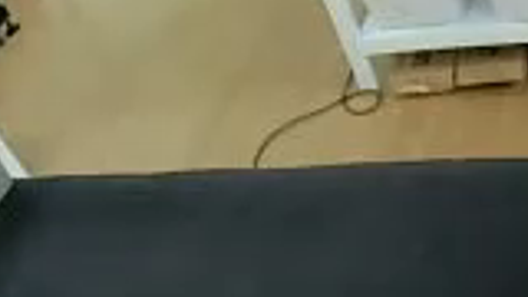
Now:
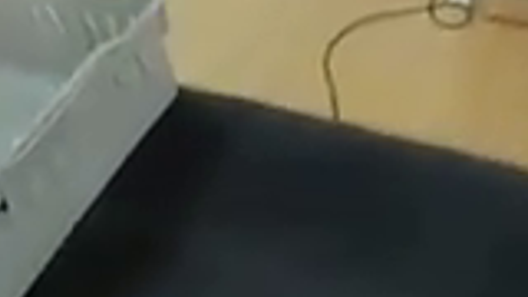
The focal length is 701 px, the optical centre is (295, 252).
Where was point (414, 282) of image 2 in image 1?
[136, 263]
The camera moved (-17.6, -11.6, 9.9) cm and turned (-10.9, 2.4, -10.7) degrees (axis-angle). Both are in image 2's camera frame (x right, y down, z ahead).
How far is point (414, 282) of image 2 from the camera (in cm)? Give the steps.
Same point in image 1: (136, 263)
Lens distortion: small
Corrected for the turn = (136, 263) rotated by (10.9, -2.4, 10.7) degrees = (115, 95)
Parallax in x = 115 - 414 = -299 px
Pixels from centre = 115 - 295 = -180 px
Depth = (focal length × move right - pixels from centre × move ahead) / parallax = (701 × (-17.6) - (-180) × 9.9) / (-299) = (-12337.6 - (-1782)) / (-299) = -10555.6 / (-299) = 35.3 cm
